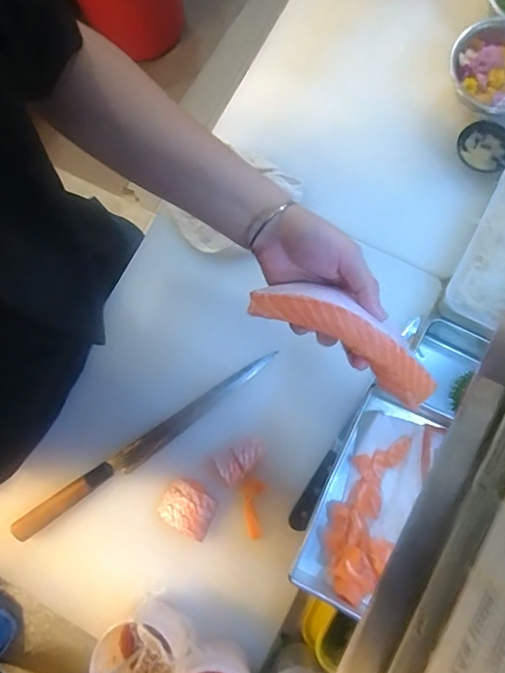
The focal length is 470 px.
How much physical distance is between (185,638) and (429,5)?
909mm

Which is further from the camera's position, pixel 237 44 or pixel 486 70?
pixel 237 44

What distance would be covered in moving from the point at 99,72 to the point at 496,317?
1.620 ft

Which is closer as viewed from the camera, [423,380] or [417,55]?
[423,380]

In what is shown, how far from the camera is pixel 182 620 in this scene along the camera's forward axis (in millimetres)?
533

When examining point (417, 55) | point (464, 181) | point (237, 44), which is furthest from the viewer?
point (237, 44)

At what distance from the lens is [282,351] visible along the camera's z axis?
634 millimetres

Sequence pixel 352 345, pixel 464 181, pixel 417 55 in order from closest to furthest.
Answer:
pixel 352 345 → pixel 464 181 → pixel 417 55

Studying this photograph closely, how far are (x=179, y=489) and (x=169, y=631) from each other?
14.8 cm

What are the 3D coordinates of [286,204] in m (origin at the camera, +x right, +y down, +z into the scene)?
(0.030, -0.116, 0.419)

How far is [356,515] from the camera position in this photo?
1.590 ft

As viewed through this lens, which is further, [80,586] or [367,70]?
[367,70]

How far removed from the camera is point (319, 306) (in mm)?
390

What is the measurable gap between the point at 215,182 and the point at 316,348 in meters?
0.280

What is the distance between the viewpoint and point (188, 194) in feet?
1.431

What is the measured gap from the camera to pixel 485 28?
2.086 feet

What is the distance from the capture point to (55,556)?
23.37 inches

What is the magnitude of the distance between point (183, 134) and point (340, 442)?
0.390m

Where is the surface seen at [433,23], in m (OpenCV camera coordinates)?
(0.271, -0.467, 0.707)

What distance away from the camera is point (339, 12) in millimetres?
722

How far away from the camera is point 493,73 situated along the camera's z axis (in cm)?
62.7

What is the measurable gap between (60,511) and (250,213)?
0.429m

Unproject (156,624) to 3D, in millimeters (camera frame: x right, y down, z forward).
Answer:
(-100, 300, 494)
